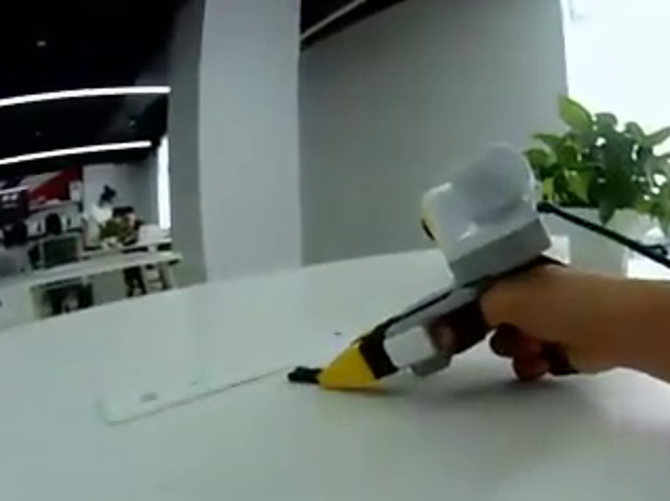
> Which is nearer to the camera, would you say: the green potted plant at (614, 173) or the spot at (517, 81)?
green potted plant at (614, 173)
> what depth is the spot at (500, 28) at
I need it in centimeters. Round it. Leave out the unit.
239
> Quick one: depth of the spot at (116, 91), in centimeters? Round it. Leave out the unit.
425
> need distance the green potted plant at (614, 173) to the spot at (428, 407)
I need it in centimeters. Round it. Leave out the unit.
69
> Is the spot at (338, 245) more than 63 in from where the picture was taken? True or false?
True
